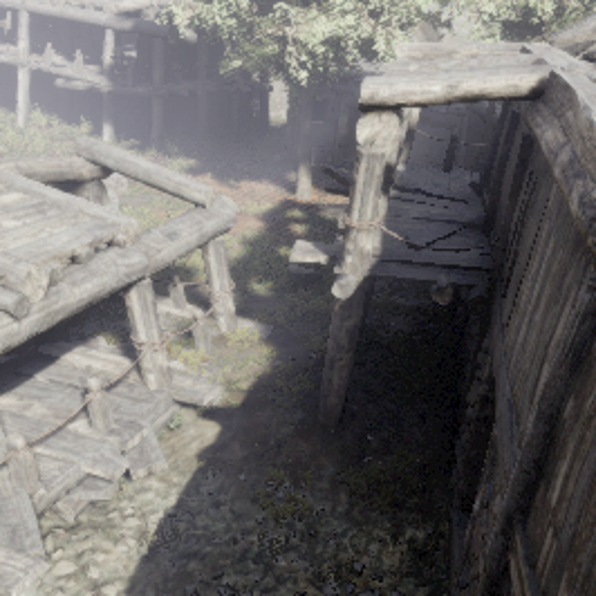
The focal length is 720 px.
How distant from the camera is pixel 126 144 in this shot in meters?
30.8

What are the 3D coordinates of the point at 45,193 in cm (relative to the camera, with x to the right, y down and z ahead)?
(-351, -150, 1119)

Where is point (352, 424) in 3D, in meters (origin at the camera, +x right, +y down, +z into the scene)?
(0.95, 2.06, 11.63)

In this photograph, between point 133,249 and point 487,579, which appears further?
point 133,249

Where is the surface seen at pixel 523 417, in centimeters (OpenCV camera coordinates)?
(211, 112, 639)

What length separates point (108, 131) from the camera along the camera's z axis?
30539mm

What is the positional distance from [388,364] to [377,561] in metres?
3.56

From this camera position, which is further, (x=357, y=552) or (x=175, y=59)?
(x=175, y=59)

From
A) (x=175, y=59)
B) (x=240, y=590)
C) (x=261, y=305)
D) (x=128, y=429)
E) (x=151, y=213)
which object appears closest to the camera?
(x=240, y=590)

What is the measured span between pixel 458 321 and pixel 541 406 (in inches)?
348

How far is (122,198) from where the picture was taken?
23.2 metres

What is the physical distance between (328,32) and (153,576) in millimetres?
13842

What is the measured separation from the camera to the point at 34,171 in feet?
40.2

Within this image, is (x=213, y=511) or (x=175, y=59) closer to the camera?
(x=213, y=511)

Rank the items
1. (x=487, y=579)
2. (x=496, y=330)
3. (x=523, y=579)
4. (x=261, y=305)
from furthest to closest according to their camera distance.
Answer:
1. (x=261, y=305)
2. (x=496, y=330)
3. (x=487, y=579)
4. (x=523, y=579)

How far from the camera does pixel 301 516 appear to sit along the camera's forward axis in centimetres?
1050

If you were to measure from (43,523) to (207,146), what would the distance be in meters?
21.7

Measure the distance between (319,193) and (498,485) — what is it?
18.9 m

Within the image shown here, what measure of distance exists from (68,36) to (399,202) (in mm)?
24536

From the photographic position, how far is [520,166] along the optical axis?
9.04 metres

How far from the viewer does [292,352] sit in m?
13.2

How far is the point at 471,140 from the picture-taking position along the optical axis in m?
29.5

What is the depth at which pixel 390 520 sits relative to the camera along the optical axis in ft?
34.6
